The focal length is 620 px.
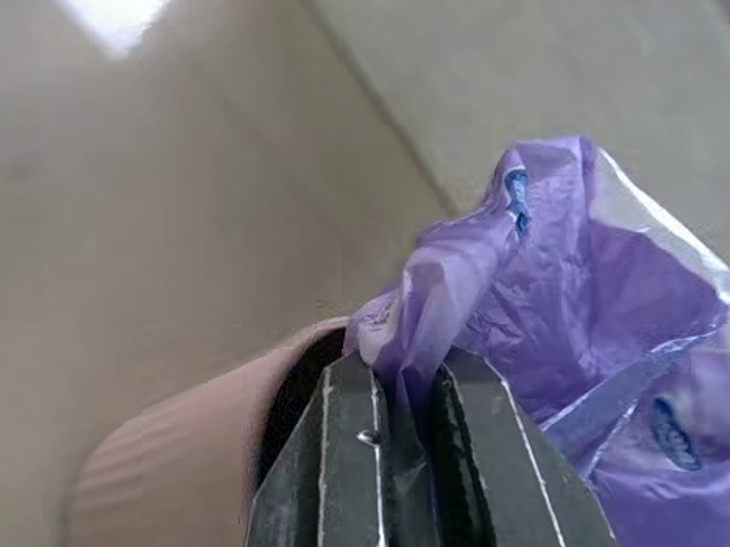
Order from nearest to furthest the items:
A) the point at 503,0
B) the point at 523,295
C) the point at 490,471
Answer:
the point at 490,471 < the point at 523,295 < the point at 503,0

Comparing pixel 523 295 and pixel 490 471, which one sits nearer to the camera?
pixel 490 471

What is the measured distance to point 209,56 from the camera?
0.29 m

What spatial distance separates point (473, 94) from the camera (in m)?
0.35

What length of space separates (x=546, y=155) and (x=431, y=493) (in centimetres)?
8.9

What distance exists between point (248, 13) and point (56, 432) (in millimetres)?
235

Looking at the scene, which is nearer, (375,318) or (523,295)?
(375,318)

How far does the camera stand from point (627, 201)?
0.454 ft

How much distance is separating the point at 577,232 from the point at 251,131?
0.20 m

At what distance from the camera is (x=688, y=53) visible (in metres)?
0.29

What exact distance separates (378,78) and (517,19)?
0.09 meters

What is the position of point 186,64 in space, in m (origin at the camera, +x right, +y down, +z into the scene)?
(-0.081, -0.094, 0.275)

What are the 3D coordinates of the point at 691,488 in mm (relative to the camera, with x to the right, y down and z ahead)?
(63, 42, 118)

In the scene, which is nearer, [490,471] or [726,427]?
[490,471]

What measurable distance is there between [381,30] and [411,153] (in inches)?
2.88

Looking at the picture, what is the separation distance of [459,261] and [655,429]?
0.214ft

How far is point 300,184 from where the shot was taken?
301 millimetres

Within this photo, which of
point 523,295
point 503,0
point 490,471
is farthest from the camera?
point 503,0

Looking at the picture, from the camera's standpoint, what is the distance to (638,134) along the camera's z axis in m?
0.32

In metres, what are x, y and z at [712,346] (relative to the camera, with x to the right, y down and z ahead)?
(0.074, 0.016, 0.133)

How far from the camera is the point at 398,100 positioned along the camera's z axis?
1.212 feet

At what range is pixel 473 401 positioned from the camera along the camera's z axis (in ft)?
0.24

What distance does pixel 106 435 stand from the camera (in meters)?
0.19
